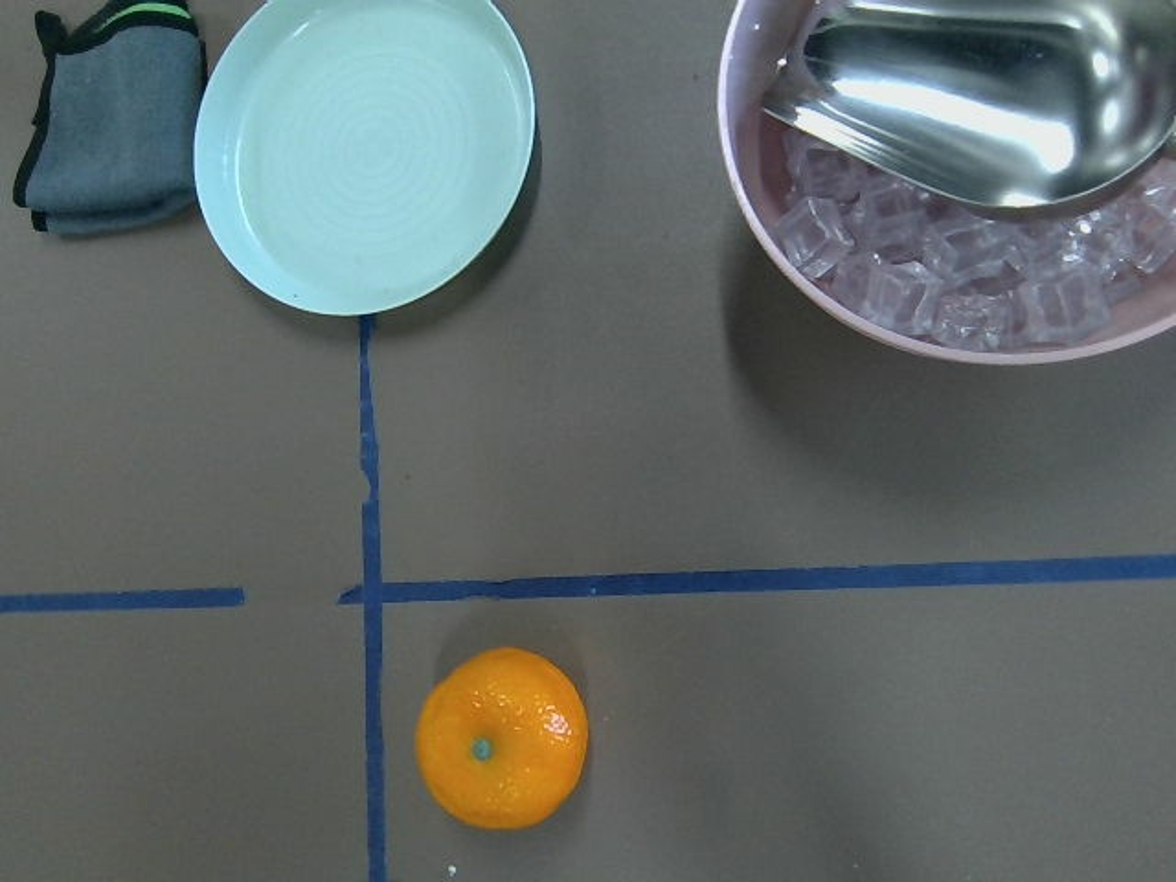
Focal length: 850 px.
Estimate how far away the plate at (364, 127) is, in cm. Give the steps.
Physical size ≈ 18.1 cm
Edge pixels: (195, 158), (528, 158)
Apparent size = 528 − 195 = 333 px
Distance = focal length × physical size ÷ apparent size = 850 × 18.1 ÷ 333 = 46.2 cm
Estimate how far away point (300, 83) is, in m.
0.458
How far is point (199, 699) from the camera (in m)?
0.443
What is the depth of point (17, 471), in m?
0.478
